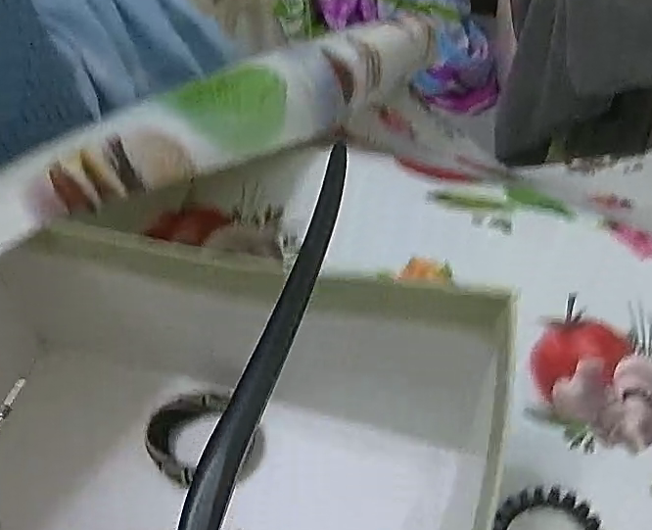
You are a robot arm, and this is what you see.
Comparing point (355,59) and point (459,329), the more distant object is point (355,59).
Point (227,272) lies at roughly 204 millimetres from the camera.
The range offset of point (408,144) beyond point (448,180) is 254 millimetres.
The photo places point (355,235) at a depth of 351 millimetres.
